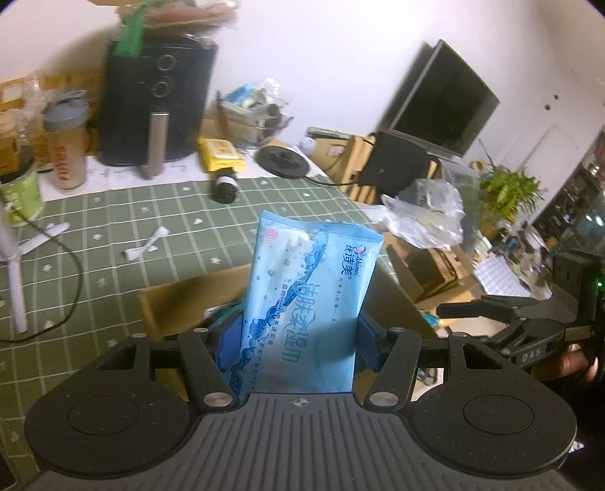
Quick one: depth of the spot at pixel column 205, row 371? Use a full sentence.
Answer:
From where the picture was taken, the spot at pixel column 205, row 371 is about 7.2 cm away.
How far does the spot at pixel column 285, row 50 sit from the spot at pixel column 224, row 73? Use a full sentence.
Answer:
The distance separating the spot at pixel column 224, row 73 and the spot at pixel column 285, row 50 is roughly 22.8 cm.
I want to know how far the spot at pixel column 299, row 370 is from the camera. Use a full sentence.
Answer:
As far as I can tell, the spot at pixel column 299, row 370 is 12.4 cm from the camera.
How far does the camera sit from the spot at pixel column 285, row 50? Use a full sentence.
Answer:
The distance from the camera to the spot at pixel column 285, row 50 comes out to 79.5 cm.
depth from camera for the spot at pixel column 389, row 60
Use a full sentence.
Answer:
Looking through the camera, the spot at pixel column 389, row 60 is about 98.1 cm away.
